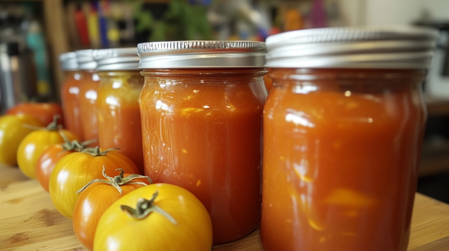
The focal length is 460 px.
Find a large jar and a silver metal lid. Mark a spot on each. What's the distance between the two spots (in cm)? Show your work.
Large jar: at (206, 125), depth ≈ 28.3 cm
Silver metal lid: at (353, 47), depth ≈ 22.7 cm
Offset in the image plane ≈ 8.4 cm
Depth offset = 28.3 - 22.7 = 5.6 cm
Straight-line distance = sqrt(offset in the image plane^2 + depth offset^2) = sqrt(8.4^2 + 5.6^2) = 10.1 cm
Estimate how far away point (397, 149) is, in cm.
23.9
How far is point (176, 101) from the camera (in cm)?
28.6
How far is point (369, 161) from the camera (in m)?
0.238
